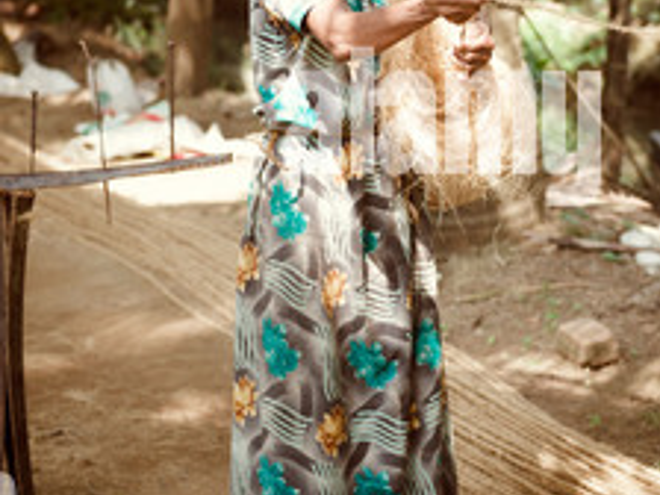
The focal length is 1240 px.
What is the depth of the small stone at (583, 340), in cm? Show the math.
Edges: (556, 344), (618, 344)
Actual span ≈ 18.5 cm
Apparent span = 618 - 556 = 62 px
Distance = focal length · actual span / apparent span = 1240 · 18.5 / 62 = 370.0 cm
